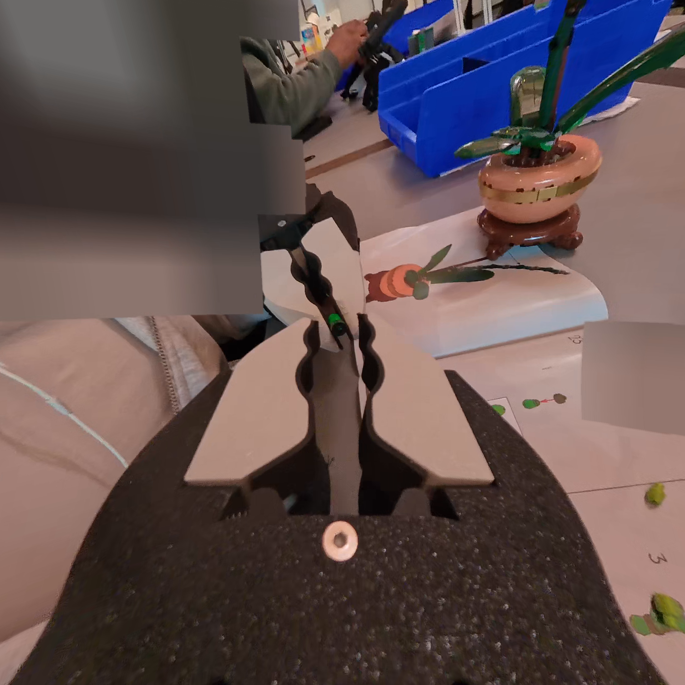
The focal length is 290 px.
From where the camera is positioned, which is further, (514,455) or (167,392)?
(167,392)

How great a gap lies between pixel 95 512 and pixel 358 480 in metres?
0.14

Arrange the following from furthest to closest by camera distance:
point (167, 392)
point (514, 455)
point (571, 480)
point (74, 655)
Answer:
point (167, 392)
point (571, 480)
point (514, 455)
point (74, 655)

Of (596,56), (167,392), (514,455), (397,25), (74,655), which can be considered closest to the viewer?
(74,655)

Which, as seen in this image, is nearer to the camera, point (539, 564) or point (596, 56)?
point (539, 564)

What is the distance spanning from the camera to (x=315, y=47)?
113.75 inches

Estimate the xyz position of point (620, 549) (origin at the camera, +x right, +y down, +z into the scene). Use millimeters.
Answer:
(123, 92, 127)

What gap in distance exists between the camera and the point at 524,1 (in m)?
2.66

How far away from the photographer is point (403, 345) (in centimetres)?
10.5

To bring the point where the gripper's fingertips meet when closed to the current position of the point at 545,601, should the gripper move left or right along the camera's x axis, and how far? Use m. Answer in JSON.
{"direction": "right", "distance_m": 0.032}

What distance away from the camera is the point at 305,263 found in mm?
212

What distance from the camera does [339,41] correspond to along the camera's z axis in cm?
70.1

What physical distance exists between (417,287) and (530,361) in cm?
11.8

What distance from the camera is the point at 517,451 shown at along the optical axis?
6.9 centimetres

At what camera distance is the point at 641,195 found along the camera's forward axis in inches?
10.41

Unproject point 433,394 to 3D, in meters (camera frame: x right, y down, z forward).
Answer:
(0.027, 0.015, 0.084)

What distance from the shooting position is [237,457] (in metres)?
0.07

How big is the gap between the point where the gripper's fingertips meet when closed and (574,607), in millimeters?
117

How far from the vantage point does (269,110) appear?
67.1 cm

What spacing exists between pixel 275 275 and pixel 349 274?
0.05 meters

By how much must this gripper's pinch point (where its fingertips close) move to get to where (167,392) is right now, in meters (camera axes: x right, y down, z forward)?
(-0.125, 0.046, 0.064)

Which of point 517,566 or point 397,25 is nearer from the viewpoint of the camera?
point 517,566

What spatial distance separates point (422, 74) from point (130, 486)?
0.65 meters

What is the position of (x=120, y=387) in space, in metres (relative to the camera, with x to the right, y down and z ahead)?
(-0.143, 0.029, 0.185)

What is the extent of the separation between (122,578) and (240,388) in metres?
0.05

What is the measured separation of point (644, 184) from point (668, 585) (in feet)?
1.09

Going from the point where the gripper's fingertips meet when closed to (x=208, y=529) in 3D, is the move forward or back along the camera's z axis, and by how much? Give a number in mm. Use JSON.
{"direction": "back", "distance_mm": 93}
